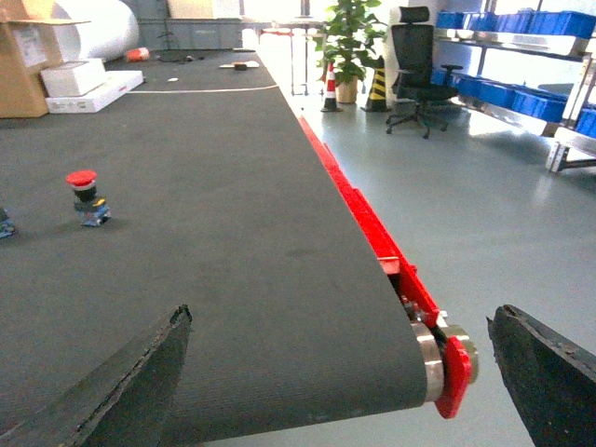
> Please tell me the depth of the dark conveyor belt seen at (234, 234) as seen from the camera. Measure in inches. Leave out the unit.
22.0
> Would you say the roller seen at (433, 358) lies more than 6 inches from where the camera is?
Yes
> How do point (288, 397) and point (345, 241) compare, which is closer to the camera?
point (288, 397)
